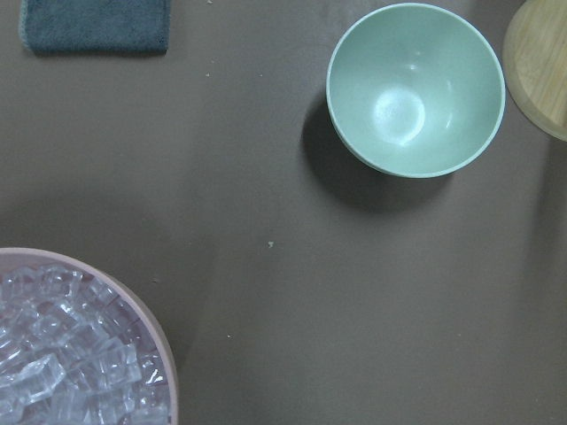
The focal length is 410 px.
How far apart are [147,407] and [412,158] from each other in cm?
26.9

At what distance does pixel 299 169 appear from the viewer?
1.156ft

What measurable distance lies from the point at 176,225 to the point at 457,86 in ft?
0.854

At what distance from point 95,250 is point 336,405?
0.773 feet

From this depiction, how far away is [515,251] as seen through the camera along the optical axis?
351mm

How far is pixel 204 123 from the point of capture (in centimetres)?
35.4

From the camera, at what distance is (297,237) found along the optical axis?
346 millimetres

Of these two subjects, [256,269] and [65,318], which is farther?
[256,269]

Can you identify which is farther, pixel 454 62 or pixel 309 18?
pixel 309 18

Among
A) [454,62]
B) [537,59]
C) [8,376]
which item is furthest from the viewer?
[537,59]

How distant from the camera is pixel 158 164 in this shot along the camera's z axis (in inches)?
13.74

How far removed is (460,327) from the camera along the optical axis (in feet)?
1.124

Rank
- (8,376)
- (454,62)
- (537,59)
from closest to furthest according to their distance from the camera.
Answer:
(8,376)
(454,62)
(537,59)

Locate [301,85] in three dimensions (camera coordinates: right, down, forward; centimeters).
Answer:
(1.5, -11.1, 36.0)

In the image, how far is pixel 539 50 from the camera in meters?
0.360

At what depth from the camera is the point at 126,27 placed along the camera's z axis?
349mm

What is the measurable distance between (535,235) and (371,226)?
0.467 ft

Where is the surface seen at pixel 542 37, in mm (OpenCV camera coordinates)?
(229, -154, 361)

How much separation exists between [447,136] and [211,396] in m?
0.286

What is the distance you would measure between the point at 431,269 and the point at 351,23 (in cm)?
22.8

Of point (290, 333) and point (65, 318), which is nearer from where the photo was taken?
point (65, 318)

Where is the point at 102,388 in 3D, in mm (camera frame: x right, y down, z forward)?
(-120, 117, 270)

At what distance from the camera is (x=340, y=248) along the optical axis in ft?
1.137
